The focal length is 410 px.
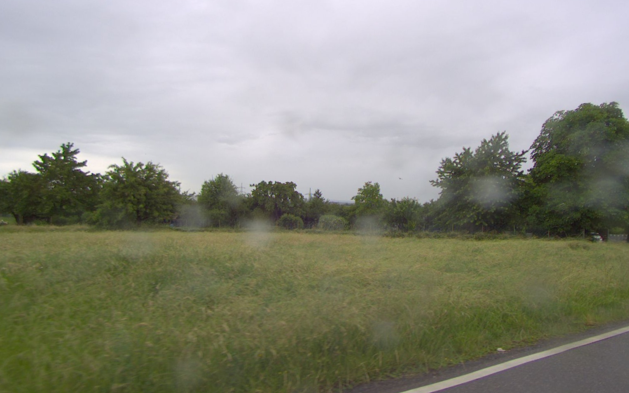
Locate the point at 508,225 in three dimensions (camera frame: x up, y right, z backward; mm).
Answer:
(-2721, 18292, -38901)

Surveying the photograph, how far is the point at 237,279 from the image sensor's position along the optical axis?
7.06 meters

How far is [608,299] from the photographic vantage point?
7.45 metres

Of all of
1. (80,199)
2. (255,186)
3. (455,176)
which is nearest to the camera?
(455,176)

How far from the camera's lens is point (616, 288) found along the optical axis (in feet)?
27.3

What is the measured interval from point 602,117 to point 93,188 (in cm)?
4641

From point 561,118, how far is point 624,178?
7390 mm

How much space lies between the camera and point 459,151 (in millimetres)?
38923

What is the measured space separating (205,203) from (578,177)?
44968 mm

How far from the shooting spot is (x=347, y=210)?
56.0m

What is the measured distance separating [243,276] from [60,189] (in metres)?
39.9

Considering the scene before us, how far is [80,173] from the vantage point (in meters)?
43.2

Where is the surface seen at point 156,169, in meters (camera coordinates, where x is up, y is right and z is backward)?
(2.71, -16.43, -41.68)

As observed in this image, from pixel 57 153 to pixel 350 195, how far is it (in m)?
34.8

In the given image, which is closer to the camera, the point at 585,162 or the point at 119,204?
the point at 585,162

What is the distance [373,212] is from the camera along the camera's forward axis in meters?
53.0

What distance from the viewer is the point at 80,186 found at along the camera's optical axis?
4211 cm

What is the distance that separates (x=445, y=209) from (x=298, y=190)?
88.5 feet

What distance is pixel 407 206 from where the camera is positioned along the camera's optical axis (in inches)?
1417

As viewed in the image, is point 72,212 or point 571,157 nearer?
point 571,157

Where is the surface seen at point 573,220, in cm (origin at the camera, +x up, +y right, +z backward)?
(-177, 1937, -3107)

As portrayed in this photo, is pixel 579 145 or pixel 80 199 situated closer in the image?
pixel 579 145

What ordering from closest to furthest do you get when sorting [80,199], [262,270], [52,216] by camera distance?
[262,270]
[52,216]
[80,199]
